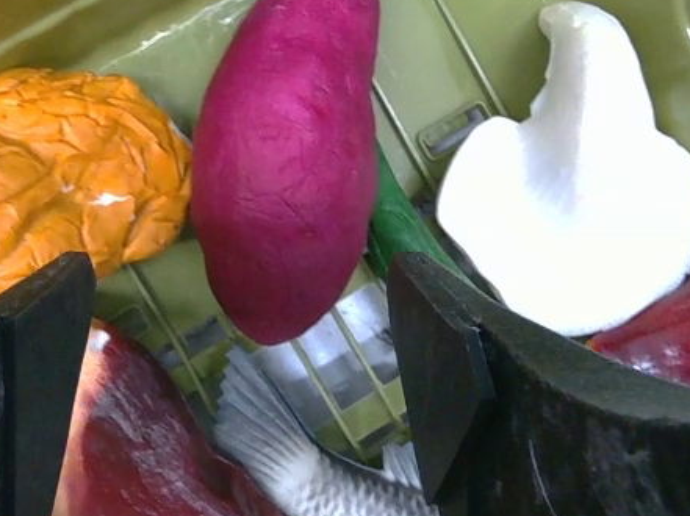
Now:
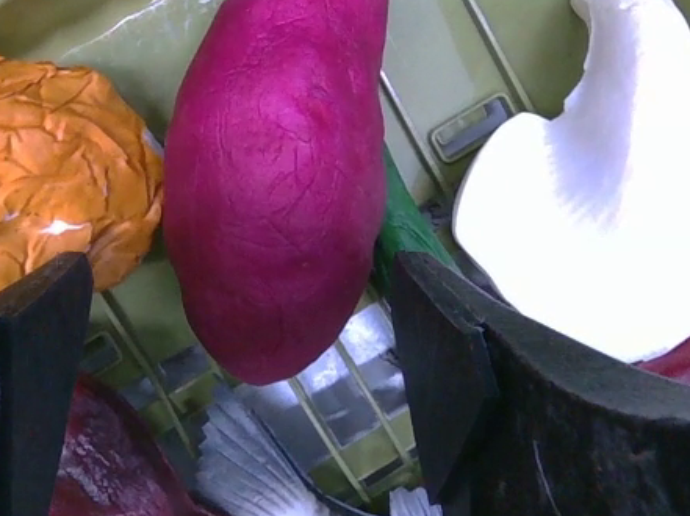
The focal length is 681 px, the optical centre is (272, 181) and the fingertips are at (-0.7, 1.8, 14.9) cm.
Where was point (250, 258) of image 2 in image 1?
[263, 228]
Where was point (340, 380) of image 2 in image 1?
[341, 357]
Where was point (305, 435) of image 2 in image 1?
[310, 399]
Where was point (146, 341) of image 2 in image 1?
[171, 317]
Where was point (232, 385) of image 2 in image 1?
[246, 345]
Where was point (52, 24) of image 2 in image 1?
[97, 38]
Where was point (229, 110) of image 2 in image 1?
[246, 106]
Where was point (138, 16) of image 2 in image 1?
[169, 33]
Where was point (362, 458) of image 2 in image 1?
[360, 421]
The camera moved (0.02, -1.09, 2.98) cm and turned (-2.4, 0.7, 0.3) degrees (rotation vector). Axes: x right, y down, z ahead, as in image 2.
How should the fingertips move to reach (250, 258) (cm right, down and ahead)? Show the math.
In image 1: (263, 228)
Lens distortion: small
Corrected for the turn = (263, 228) rotated by (2.4, -0.7, -0.3) degrees = (255, 199)
Parallax in y = 199 - 258 = -59 px
Pixels from centre = 199 - 181 = 18 px
Depth = (focal length × move down - pixels from centre × move ahead) / parallax = (681 × (-1.09) - 18 × 2.98) / (-59) = (-742.29 - 53.64) / (-59) = -795.93 / (-59) = 13.5 cm
Right of the camera = (x - centre x) × depth / focal length = (250 - 272) × 13.5 / 681 = -0.4 cm
Down from the camera = (y - centre y) × depth / focal length = (258 - 181) × 13.5 / 681 = 1.5 cm
Offset = (right, down, depth) - fingertips = (-0.4, 1.5, 13.5) - (-0.7, 1.8, 14.9) = (0.3, -0.3, -1.4) cm
Would the fingertips close on that exact spot? maybe
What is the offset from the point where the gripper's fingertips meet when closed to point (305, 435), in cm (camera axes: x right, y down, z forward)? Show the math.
In image 1: (310, 399)
Lens distortion: small
Corrected for the turn = (310, 399) rotated by (2.4, -0.7, -0.3) degrees = (302, 368)
Parallax in y = 368 - 435 = -67 px
Pixels from centre = 368 - 181 = 187 px
Depth = (focal length × move down - pixels from centre × move ahead) / parallax = (681 × (-1.09) - 187 × 2.98) / (-67) = (-742.29 - 557.26) / (-67) = -1299.55 / (-67) = 19.4 cm
Right of the camera = (x - centre x) × depth / focal length = (305 - 272) × 19.4 / 681 = 0.9 cm
Down from the camera = (y - centre y) × depth / focal length = (435 - 181) × 19.4 / 681 = 7.2 cm
Offset = (right, down, depth) - fingertips = (0.9, 7.2, 19.4) - (-0.7, 1.8, 14.9) = (1.6, 5.4, 4.5) cm
Would the fingertips close on that exact spot? no
